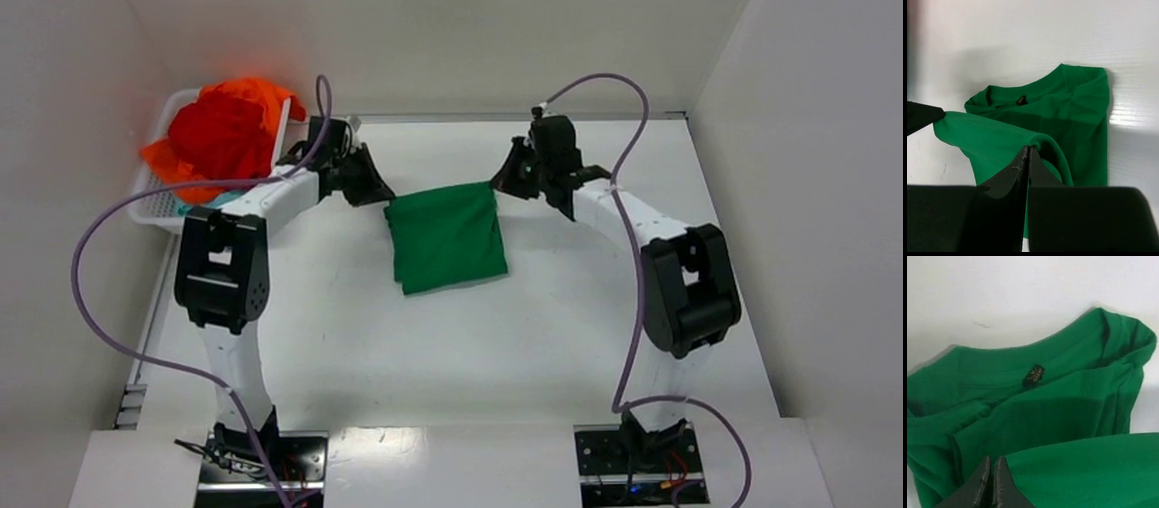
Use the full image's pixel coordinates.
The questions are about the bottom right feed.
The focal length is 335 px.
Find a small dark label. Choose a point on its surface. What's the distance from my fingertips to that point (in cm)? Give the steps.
Where the fingertips would meet: at (992, 462), depth ≈ 14.9 cm
Small dark label: at (1032, 375), depth ≈ 24.1 cm
Forward = object depth - fingertip depth = 24.1 - 14.9 = 9.2 cm
Right of the fingertips ≈ 2.5 cm
Down from the fingertips ≈ -5.3 cm
Distance = √(forward² + right² + down²) = √(9.2² + 2.5² + (-5.3)²) = 10.9 cm
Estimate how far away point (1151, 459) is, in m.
0.192
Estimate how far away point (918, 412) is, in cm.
19.7
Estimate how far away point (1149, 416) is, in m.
0.365
